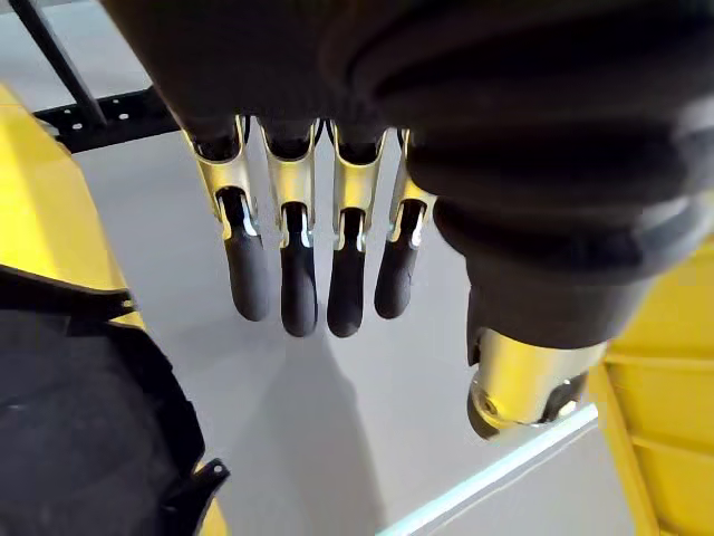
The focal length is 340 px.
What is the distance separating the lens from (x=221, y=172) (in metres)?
0.11

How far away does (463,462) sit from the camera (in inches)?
30.58

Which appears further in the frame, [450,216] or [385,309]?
[385,309]

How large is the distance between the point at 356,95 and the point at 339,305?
93 millimetres

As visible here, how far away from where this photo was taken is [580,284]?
2.74 inches

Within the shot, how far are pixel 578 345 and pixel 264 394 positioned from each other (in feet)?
2.07

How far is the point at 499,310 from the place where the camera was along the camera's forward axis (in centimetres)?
10.2

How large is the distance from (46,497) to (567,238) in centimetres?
22.6

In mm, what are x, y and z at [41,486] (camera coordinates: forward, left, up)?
(149, 144, -92)

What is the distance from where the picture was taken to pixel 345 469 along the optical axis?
0.69 m

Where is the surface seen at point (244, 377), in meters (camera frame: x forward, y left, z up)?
(0.636, 0.225, -0.184)

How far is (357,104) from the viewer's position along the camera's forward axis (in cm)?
6.7

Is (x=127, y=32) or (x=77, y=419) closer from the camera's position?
(x=127, y=32)

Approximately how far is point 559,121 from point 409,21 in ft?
0.09

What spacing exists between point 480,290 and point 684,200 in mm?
46

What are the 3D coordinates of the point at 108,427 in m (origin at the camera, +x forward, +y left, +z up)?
(0.200, 0.151, -0.087)

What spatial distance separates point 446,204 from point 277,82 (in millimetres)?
44

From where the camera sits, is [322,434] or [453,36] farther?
[322,434]

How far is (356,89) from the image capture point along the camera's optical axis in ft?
0.21

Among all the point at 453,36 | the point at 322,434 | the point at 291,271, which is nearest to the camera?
the point at 453,36

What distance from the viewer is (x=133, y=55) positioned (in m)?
0.69

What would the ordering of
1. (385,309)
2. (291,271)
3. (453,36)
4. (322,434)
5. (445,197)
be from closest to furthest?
(453,36)
(445,197)
(291,271)
(385,309)
(322,434)

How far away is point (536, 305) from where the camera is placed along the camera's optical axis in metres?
0.09
